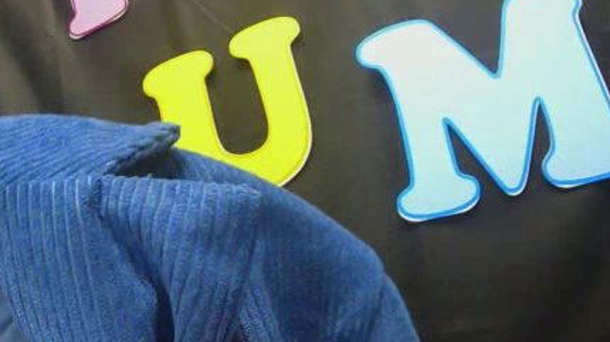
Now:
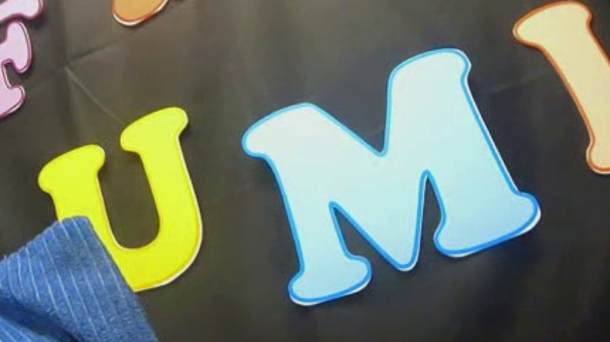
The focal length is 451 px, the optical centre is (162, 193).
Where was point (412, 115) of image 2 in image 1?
[525, 42]
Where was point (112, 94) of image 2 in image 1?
[220, 3]
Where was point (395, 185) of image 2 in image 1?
[507, 108]
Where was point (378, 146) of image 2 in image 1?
[492, 68]
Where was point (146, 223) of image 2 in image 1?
[255, 128]
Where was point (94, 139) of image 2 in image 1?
[201, 46]
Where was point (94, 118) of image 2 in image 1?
[201, 25]
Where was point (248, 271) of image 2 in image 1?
[357, 183]
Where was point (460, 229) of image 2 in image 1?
[568, 160]
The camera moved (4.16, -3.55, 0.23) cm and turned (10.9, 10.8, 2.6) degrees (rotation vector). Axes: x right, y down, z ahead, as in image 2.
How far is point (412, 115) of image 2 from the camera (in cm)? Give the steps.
Same point in image 1: (525, 42)
Lens distortion: too large to triangulate
Depth ≈ 54.0 cm
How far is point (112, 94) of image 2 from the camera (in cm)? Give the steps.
Same point in image 1: (220, 3)
Lens distortion: too large to triangulate
Depth ≈ 83.9 cm
